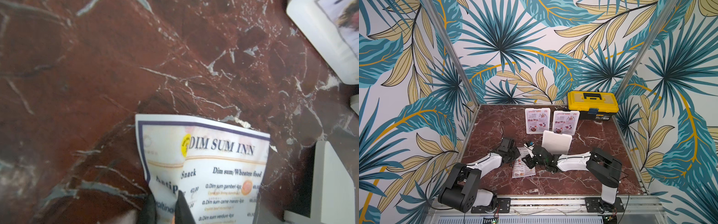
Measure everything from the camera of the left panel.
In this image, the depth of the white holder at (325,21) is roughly 5.9 in.
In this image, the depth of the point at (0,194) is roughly 2.4 in.
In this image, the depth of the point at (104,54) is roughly 3.0 in.
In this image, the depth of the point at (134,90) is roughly 3.4 in.
